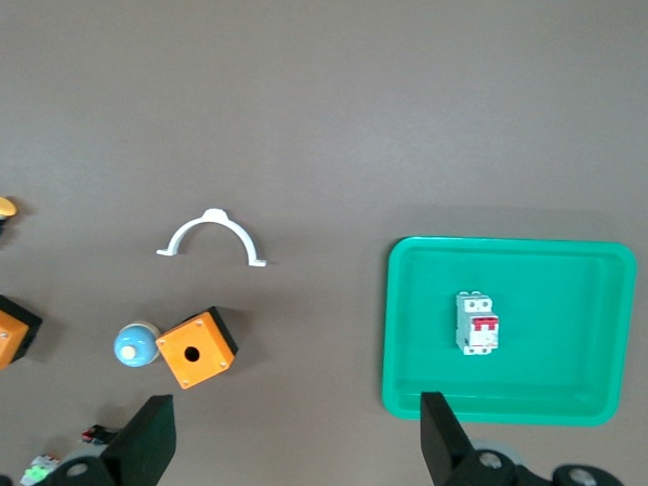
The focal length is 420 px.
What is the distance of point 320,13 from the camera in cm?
55.2

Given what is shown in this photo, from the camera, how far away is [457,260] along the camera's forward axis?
23.16 inches

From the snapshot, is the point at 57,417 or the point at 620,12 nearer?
the point at 620,12

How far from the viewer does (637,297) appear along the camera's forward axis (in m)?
0.59

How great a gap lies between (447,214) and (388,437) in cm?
34.4

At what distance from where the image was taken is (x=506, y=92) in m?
0.56

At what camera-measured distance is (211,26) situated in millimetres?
559

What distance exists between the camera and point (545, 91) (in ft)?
1.82

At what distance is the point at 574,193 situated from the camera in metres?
0.57

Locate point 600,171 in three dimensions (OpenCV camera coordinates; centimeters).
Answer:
(37.8, -9.8, 56.7)

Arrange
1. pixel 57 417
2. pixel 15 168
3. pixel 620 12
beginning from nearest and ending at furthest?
pixel 620 12, pixel 15 168, pixel 57 417

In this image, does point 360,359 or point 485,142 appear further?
point 360,359

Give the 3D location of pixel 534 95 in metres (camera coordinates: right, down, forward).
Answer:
(0.282, -0.197, 0.557)

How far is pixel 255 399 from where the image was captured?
2.051 feet

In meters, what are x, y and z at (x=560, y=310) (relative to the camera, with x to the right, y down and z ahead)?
(0.339, 0.096, 0.592)

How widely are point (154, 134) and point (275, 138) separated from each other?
0.17 m

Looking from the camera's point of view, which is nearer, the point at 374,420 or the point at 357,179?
the point at 357,179

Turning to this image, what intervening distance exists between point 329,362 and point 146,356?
0.26m

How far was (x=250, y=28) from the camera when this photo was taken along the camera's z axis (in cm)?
55.8

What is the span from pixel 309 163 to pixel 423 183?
0.520ft

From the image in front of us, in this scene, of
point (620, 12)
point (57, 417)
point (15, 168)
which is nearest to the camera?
point (620, 12)

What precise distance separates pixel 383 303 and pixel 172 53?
0.45 m

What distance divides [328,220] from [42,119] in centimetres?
42.3
